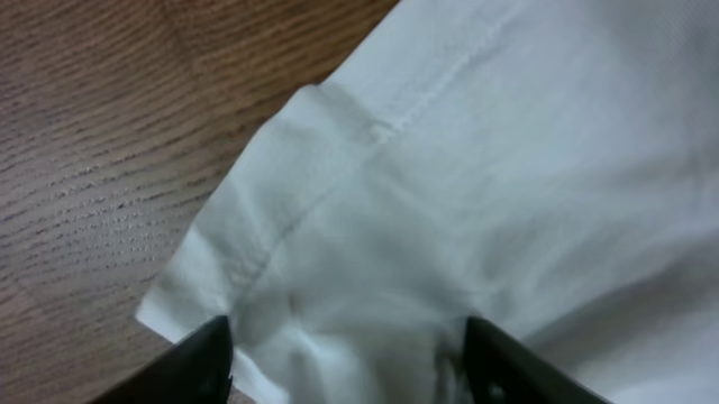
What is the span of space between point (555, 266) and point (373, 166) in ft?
0.172

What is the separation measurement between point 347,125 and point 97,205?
74 millimetres

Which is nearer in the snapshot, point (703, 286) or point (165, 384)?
point (165, 384)

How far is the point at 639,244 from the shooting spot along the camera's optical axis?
0.090m

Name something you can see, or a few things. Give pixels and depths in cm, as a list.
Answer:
- white shirt [472, 168]: 9.0 cm
- table [101, 134]: 9.8 cm

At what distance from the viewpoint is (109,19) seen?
0.305 ft

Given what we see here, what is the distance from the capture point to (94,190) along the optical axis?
0.101 meters

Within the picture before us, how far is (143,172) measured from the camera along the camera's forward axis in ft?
0.324

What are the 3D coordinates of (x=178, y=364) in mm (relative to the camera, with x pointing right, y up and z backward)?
(-33, -30, -66)

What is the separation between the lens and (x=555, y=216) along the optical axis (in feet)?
0.295

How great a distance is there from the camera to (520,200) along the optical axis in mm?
90

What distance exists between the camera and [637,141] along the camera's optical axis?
0.086 meters

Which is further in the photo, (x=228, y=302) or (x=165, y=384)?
(x=228, y=302)

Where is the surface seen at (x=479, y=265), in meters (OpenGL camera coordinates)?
(0.031, -0.017, -0.093)

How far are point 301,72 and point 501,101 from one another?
0.050 metres

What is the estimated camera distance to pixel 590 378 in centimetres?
9.5

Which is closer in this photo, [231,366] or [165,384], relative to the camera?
[165,384]

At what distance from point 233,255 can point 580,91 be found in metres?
0.097
